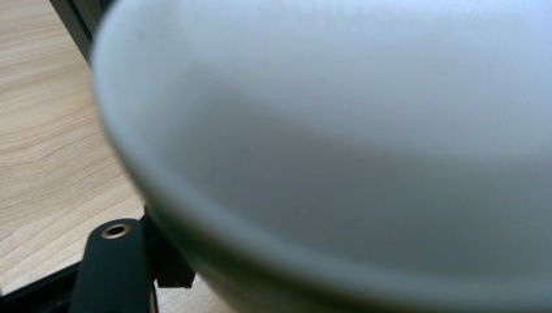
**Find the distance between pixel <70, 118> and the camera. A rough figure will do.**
~21 centimeters

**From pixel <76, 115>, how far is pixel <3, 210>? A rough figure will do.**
~8 centimeters

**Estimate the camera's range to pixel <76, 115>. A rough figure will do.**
~21 centimeters

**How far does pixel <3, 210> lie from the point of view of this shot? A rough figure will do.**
~16 centimeters

